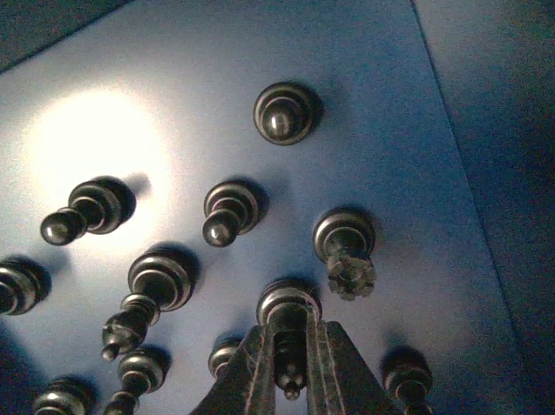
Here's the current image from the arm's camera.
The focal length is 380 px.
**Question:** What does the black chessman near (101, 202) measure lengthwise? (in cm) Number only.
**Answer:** 2.6

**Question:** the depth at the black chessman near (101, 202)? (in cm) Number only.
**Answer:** 10.2

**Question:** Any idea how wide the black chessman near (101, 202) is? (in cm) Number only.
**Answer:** 1.4

